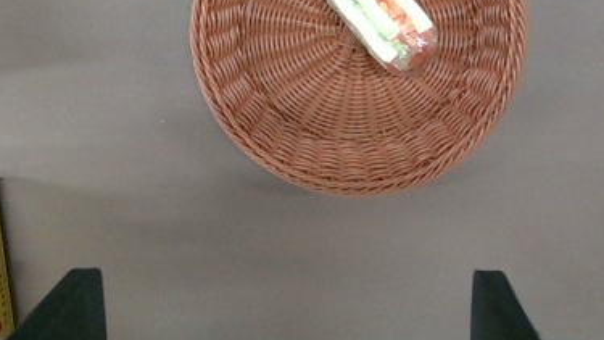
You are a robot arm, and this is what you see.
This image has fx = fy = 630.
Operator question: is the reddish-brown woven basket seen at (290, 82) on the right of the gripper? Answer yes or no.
no
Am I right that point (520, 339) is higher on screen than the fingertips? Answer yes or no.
no
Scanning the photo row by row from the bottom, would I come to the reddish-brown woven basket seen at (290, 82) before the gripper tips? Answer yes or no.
no
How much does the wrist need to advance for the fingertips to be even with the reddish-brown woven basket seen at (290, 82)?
17.2 inches
